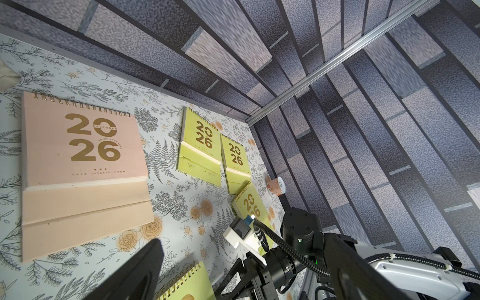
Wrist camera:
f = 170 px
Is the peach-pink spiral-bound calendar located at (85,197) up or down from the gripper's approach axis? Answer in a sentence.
The gripper should go down.
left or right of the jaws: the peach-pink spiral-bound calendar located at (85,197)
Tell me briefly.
Hmm, left.
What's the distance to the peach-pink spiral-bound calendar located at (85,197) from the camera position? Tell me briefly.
Maybe 24.7 cm.
